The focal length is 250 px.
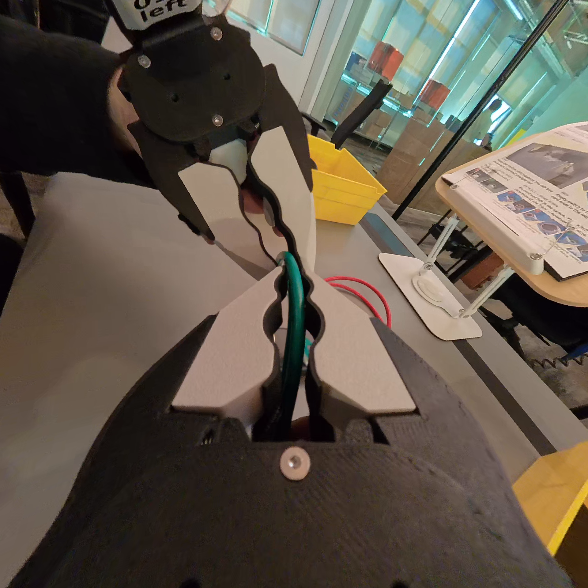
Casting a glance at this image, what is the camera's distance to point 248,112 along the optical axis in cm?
13.8

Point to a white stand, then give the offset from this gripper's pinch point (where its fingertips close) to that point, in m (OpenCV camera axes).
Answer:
(429, 295), offset (0.276, 0.019, 0.349)

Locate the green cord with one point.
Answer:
(294, 311)

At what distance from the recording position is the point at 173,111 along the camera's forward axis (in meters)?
0.13

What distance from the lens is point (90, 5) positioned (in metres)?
1.37

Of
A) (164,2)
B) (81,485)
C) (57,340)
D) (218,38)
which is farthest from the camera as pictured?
(57,340)

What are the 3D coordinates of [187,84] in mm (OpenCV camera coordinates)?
(-57, -111, 131)

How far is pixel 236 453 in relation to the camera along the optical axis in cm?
5.1

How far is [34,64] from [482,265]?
300.4 centimetres

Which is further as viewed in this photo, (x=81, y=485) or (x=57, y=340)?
(x=57, y=340)

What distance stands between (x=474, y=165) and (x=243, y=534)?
0.64 meters

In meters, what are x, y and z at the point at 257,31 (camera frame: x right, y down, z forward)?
(-0.567, -4.070, 3.824)

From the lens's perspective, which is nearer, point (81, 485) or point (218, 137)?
point (81, 485)

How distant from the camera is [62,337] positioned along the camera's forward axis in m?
0.21

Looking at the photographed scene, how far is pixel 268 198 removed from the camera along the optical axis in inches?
6.20

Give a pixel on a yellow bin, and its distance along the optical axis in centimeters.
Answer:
[343,190], 50.0 centimeters

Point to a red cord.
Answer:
(385, 302)

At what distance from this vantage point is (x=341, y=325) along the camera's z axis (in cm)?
9.1

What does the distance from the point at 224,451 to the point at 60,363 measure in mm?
229

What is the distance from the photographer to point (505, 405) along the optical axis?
38.3 cm

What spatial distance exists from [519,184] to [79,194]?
2.210 feet
